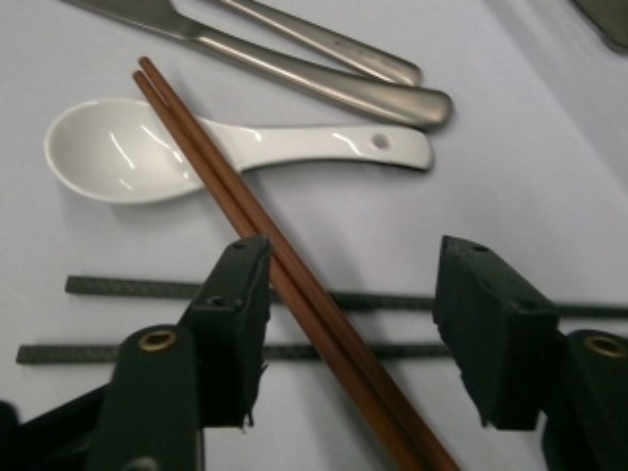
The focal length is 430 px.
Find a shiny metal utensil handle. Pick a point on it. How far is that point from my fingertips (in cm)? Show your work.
Where the fingertips would meet: pixel (345, 260), depth ≈ 11.2 cm
Shiny metal utensil handle: pixel (415, 106), depth ≈ 15.9 cm
Forward = object depth − fingertip depth = 15.9 − 11.2 = 4.7 cm
Right of the fingertips ≈ 3.0 cm
Down from the fingertips ≈ -5.4 cm
Total distance = √(forward² + right² + down²) = √(4.7² + 3.0² + (-5.4)²) = 7.8 cm
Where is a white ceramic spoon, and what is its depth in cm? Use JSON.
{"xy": [116, 159], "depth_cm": 15.3}
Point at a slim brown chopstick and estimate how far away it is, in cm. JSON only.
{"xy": [405, 436], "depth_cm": 9.7}
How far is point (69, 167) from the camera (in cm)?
14.6
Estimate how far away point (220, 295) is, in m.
0.07
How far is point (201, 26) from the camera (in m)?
0.18
